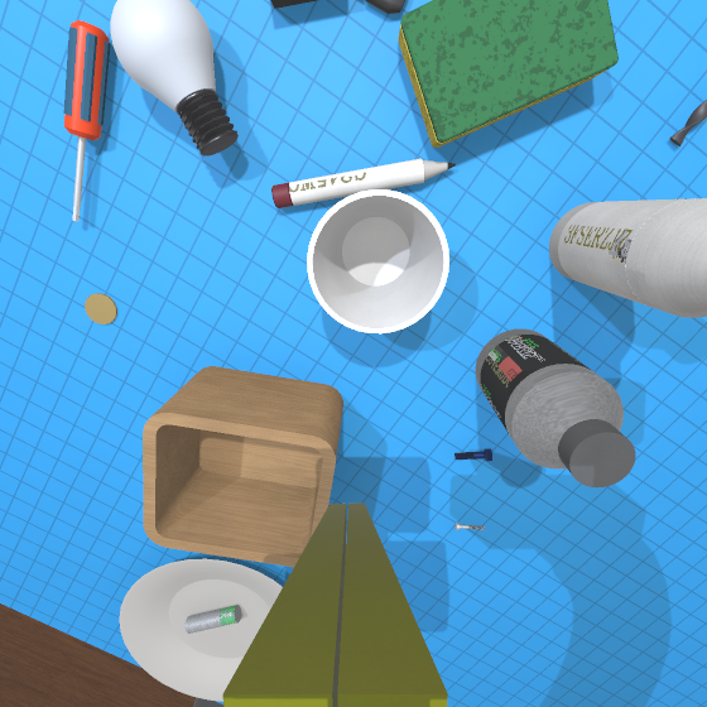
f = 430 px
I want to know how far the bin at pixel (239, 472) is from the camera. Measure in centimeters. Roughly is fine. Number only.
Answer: 35
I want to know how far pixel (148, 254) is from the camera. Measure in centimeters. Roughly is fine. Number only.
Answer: 30
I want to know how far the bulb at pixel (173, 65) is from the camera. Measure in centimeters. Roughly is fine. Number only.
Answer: 22
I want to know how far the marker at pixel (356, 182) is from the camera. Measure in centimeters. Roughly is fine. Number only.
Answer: 27
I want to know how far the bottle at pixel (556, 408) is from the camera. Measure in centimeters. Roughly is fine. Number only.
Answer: 22
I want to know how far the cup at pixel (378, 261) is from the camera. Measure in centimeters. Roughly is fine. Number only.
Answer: 29
